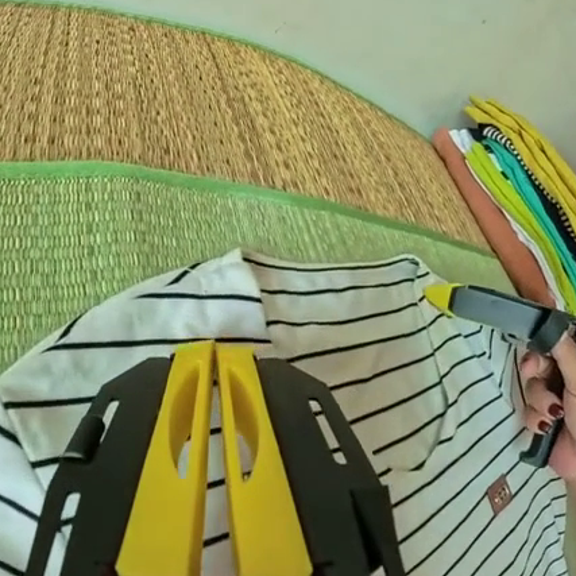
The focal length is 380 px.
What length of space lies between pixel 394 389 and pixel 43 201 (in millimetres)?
241

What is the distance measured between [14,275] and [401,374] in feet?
0.80

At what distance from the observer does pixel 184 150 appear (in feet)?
0.83

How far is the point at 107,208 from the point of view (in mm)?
187

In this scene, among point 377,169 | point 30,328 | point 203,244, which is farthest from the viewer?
point 377,169

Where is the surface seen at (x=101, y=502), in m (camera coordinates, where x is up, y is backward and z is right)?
(-0.042, -0.061, -0.036)

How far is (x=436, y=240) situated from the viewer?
432 mm

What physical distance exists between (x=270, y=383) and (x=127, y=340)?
0.08m

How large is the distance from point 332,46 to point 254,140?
277mm

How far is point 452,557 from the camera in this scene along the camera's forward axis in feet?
0.68

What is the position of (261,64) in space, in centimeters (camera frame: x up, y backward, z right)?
(25.6, -40.1, -2.1)

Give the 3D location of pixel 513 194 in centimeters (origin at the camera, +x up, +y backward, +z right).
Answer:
(15.6, -54.9, 35.5)

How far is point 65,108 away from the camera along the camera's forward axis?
21.1 cm

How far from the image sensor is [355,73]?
0.52 m

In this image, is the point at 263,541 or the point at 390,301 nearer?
the point at 263,541

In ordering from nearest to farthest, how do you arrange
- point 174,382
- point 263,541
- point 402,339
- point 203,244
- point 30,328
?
point 263,541, point 174,382, point 30,328, point 203,244, point 402,339

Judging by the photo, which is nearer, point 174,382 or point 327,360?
point 174,382

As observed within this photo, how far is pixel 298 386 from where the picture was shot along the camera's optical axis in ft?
0.34

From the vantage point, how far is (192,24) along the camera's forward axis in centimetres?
37.4

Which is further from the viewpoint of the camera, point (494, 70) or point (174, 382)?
point (494, 70)

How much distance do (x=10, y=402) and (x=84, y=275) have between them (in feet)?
0.24

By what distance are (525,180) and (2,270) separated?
66.0 cm

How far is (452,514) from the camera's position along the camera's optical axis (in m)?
0.23
